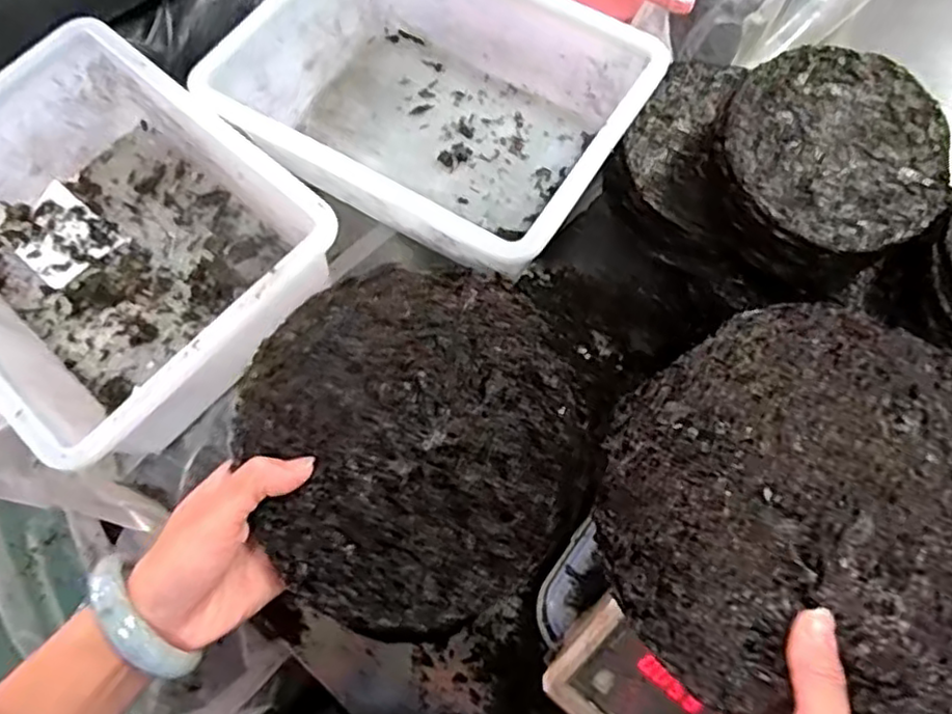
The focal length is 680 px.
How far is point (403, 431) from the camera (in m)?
0.397
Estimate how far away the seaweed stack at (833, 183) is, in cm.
66.3
